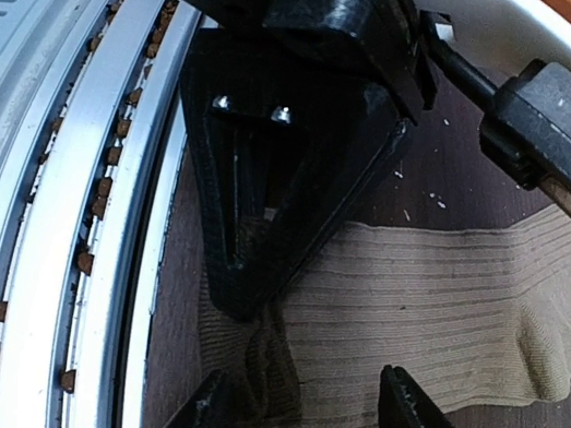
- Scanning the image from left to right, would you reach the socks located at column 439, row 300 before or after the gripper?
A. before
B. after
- B.
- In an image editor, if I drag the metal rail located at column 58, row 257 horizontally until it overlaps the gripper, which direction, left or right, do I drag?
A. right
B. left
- A.
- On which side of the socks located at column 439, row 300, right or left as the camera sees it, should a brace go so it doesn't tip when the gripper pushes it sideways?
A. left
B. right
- B.
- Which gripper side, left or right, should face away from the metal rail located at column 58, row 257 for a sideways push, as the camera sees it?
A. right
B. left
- A.
